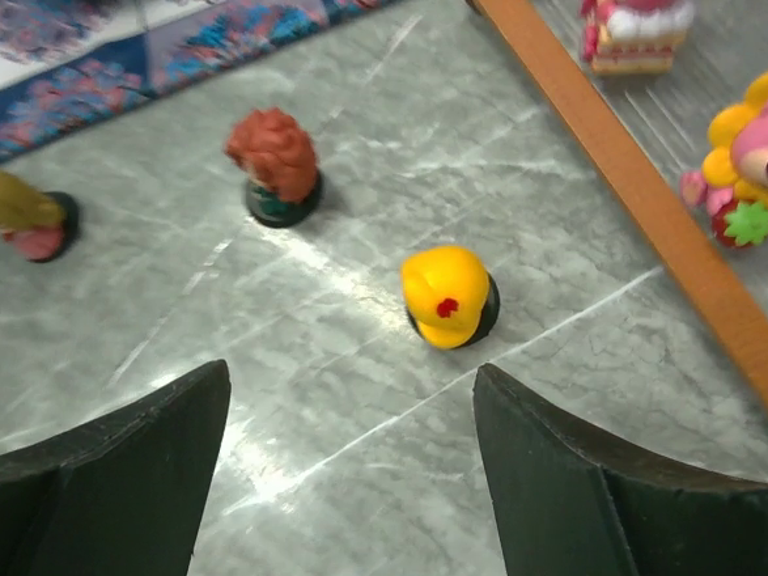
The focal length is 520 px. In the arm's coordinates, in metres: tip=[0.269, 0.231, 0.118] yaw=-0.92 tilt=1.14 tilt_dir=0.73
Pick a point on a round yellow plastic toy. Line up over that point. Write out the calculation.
Round yellow plastic toy: pixel (450, 293)
Going straight down, the gripper lands at: (396, 406)
Gap right in the image ≈ 0.030 m
Gap up in the image ≈ 0.039 m
Image right, in the arm's axes = (cos(yaw), sin(yaw)) = (cos(-0.92), sin(-0.92)) = (0.606, -0.796)
Image up, in the arm's axes = (-sin(yaw), cos(yaw)) = (0.796, 0.606)
Move = gap right · image right + gap up · image up = 0.030 · (0.606, -0.796) + 0.039 · (0.796, 0.606) = (0.049, 0.000) m
New position = tip + move = (0.269, 0.231) + (0.049, 0.000) = (0.318, 0.231) m
Length of the move = √(0.049² + 0.000²) = 0.049 m
Lined up before the move (within 0.02 m)? 0.049 ≥ 0.02, so no
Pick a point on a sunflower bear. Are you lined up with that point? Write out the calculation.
Sunflower bear: pixel (732, 183)
Going straight down, the gripper lands at: (396, 406)
Gap right in the image ≈ 0.145 m
Gap up in the image ≈ 0.085 m
Image right, in the arm's axes = (cos(yaw), sin(yaw)) = (cos(-0.92), sin(-0.92)) = (0.606, -0.796)
Image up, in the arm's axes = (-sin(yaw), cos(yaw)) = (0.796, 0.606)
Move = gap right · image right + gap up · image up = 0.145 · (0.606, -0.796) + 0.085 · (0.796, 0.606) = (0.156, -0.064) m
New position = tip + move = (0.269, 0.231) + (0.156, -0.064) = (0.425, 0.167) m
Length of the move = √(0.156² + (-0.064)²) = 0.169 m
Lined up (within 0.02 m)? 0.169 ≥ 0.02, so no
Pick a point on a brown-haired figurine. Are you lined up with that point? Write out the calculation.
Brown-haired figurine: pixel (267, 144)
Going straight down, the gripper lands at: (396, 406)
Gap right in the image ≈ -0.051 m
Gap up in the image ≈ 0.116 m
Image right, in the arm's axes = (cos(yaw), sin(yaw)) = (cos(-0.92), sin(-0.92)) = (0.606, -0.796)
Image up, in the arm's axes = (-sin(yaw), cos(yaw)) = (0.796, 0.606)
Move = gap right · image right + gap up · image up = -0.051 · (0.606, -0.796) + 0.116 · (0.796, 0.606) = (0.061, 0.111) m
New position = tip + move = (0.269, 0.231) + (0.061, 0.111) = (0.330, 0.342) m
Length of the move = √(0.061² + 0.111²) = 0.127 m
Lined up (within 0.02 m)? 0.127 ≥ 0.02, so no
